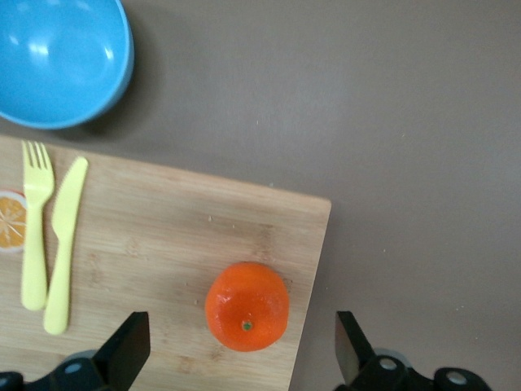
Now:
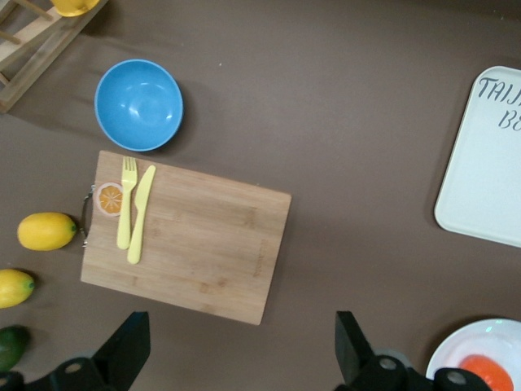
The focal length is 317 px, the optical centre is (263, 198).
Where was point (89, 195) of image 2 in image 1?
out of view
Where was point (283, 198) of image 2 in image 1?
[318, 207]
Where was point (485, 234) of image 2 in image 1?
out of view
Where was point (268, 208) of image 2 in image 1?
[292, 225]
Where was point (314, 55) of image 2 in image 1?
out of view
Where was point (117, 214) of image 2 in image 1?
[19, 248]
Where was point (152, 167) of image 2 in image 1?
[82, 161]
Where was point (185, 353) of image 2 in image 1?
out of view
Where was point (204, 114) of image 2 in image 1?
[174, 63]
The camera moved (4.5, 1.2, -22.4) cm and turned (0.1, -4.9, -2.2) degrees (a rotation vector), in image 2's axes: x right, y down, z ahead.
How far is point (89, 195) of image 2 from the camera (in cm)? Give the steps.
Match in image 1: out of view, so can't triangulate
Depth by eye ≈ 54.4 cm
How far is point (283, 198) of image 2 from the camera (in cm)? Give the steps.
Match in image 1: (318, 207)
Lens distortion: small
With the camera's turn undone = (318, 207) rotated by (-0.1, 4.9, 2.2) degrees = (346, 210)
Shift in x = 346 - 283 = 63 px
Pixels from centre = 346 - 263 = 83 px
Depth = (focal length · move right - pixels from centre · move ahead) / shift = (317 · 4.5 - 83 · (-22.4)) / 63 = (1426.5 - (-1859.2)) / 63 = 3285.7 / 63 = 52.2 cm
